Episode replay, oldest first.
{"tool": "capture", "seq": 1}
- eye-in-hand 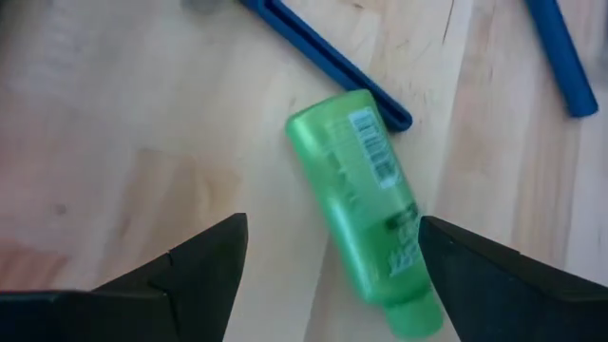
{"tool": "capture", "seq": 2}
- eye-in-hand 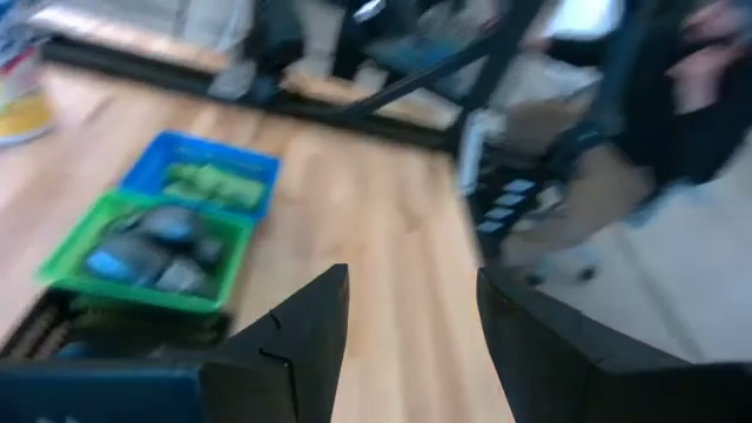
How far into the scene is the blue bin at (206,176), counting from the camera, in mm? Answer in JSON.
{"value_mm": 483}
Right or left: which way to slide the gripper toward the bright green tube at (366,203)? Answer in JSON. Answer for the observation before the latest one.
{"value": "right"}
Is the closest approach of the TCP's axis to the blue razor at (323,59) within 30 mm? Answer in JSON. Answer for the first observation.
{"value": false}
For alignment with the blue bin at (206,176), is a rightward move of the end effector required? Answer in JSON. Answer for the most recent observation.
{"value": false}
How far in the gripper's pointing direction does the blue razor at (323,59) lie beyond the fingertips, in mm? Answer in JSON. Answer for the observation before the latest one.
{"value_mm": 51}
